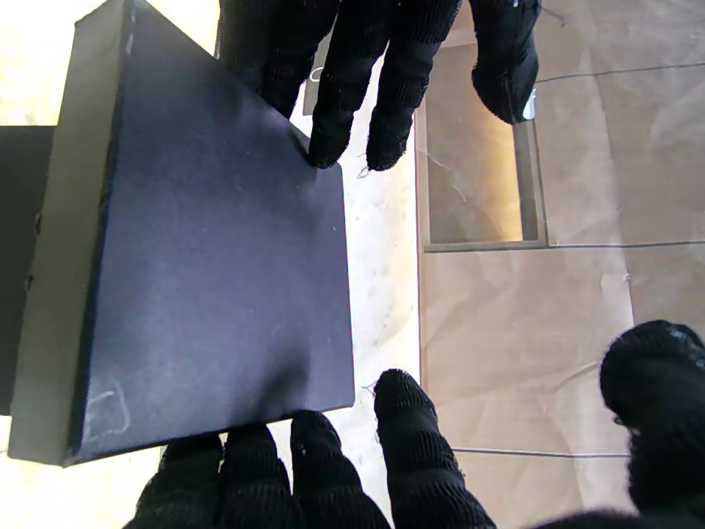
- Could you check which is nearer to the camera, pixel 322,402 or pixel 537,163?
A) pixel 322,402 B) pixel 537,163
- A)
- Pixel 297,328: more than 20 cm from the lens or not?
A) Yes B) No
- B)
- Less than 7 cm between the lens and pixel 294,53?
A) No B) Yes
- A)
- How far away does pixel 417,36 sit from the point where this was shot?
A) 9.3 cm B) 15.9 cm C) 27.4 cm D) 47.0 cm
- B)
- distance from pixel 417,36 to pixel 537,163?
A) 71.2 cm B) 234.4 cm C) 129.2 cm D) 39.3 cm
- D)
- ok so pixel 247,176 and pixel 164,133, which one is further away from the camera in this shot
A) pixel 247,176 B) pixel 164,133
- A)
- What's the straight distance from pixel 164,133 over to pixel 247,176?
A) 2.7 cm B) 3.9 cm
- B)
